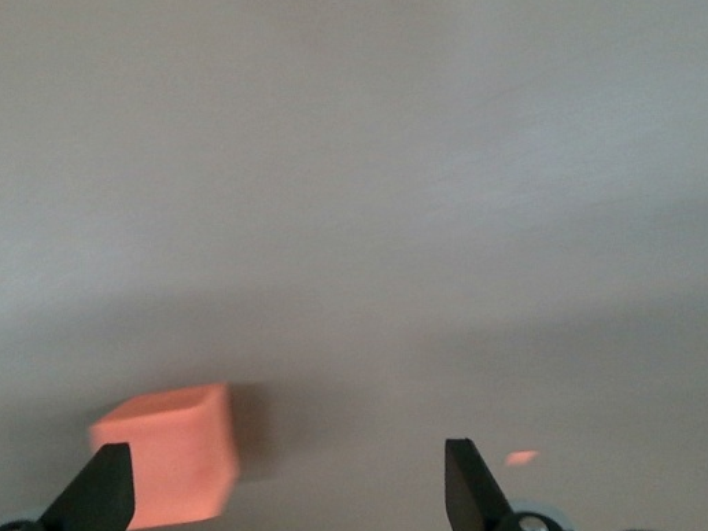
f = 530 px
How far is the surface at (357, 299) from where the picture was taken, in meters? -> around 0.343 meters
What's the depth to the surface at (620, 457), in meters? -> around 0.351 meters
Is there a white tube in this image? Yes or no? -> no
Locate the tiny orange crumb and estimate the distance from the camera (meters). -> (520, 457), 0.350 meters
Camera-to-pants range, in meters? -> not in the image
